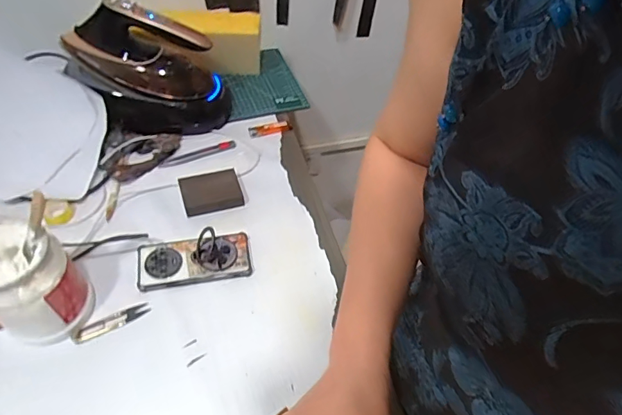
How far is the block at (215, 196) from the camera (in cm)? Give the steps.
Opposite edges: (182, 199), (241, 186)
Physical span: about 10.9 cm
Span in the image = sqrt((241 - 182)^2 + (199 - 186)^2) = 60 px
Focal length: about 440 px
Distance = focal length * physical span / span in the image = 440 * 10.9 / 60 = 79.9 cm
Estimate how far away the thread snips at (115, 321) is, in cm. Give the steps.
Opposite edges: (72, 339), (150, 306)
Physical span: about 12.5 cm
Span in the image = sqrt((150 - 72)^2 + (339 - 306)^2) = 85 px
Distance = focal length * physical span / span in the image = 440 * 12.5 / 85 = 64.7 cm
